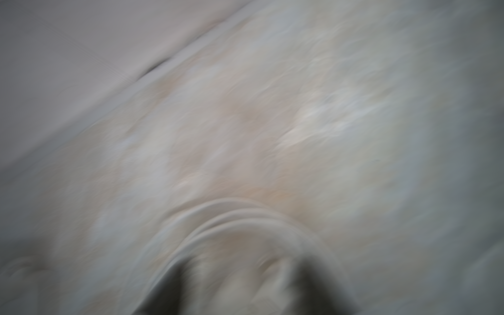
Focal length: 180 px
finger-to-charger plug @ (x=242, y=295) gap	0.4 inches.
